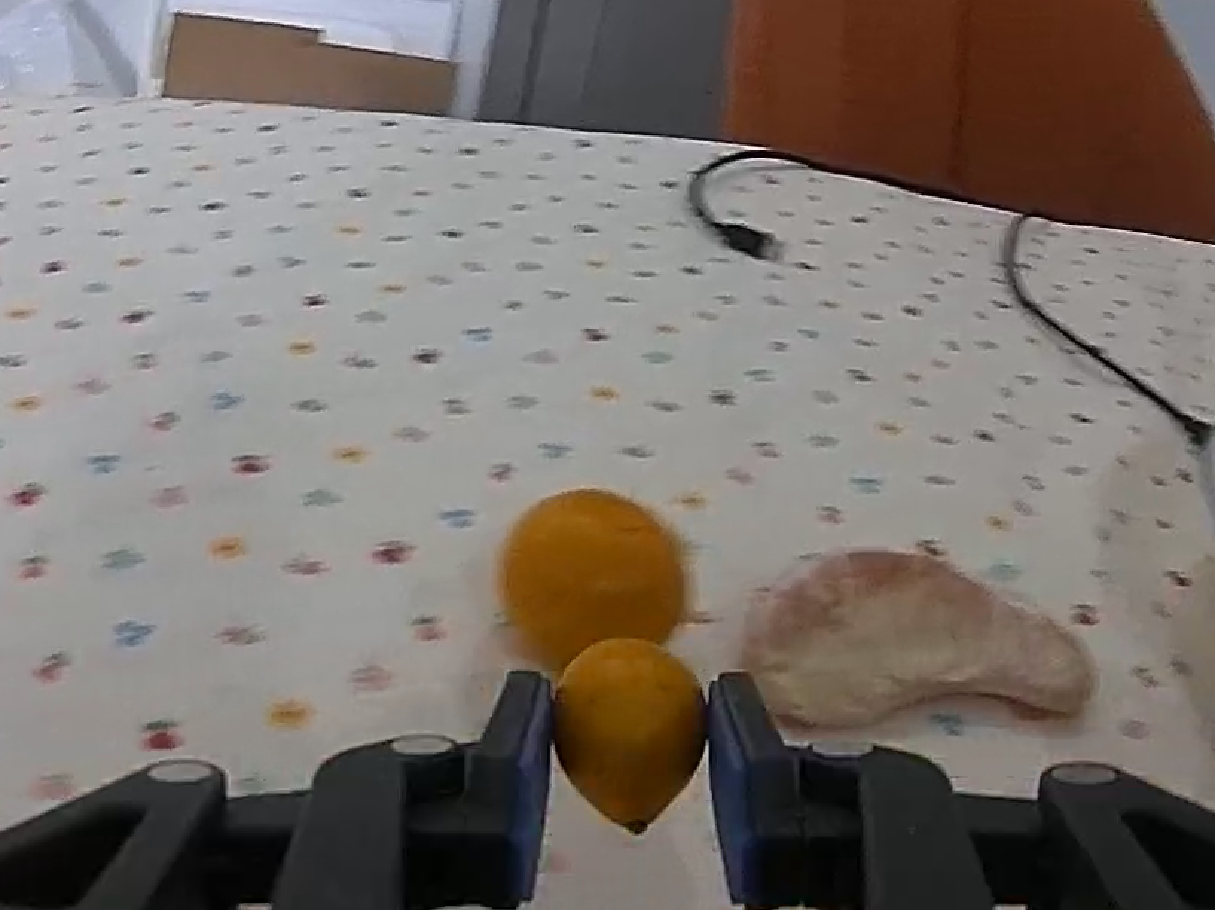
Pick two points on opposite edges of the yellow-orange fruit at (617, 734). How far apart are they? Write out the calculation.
Physical span ≈ 2.1 cm
Edge pixels: (571, 781), (686, 666)
Span in pixels = √((686 - 571)² + (781 - 666)²) = 163 px
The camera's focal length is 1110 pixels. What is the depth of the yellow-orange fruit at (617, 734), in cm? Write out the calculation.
Depth = focal length × physical span / span in pixels = 1110 × 2.1 / 163 = 14.3 cm
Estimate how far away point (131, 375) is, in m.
0.282
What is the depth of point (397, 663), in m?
0.221
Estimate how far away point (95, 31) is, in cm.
148.8
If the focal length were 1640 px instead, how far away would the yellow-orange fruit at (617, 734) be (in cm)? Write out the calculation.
Depth = focal length × physical span / span in pixels = 1640 × 2.1 / 163 = 21.1 cm
